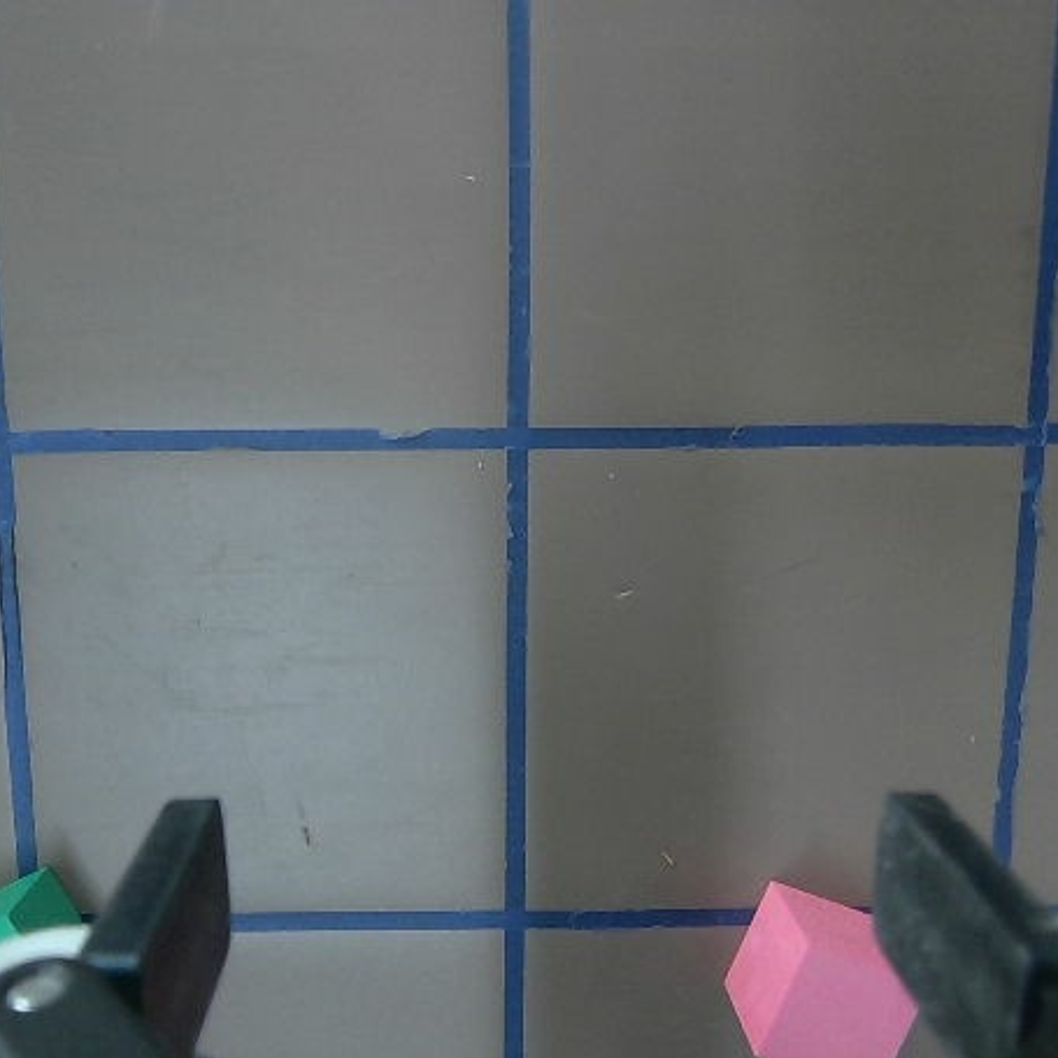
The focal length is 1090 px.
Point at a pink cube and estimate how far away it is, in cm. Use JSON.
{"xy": [821, 1005], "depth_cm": 47.2}
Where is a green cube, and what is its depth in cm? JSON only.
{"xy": [31, 905], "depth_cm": 50.4}
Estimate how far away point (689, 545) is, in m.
0.51
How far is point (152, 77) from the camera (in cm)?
47.3
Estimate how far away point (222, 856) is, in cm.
14.2
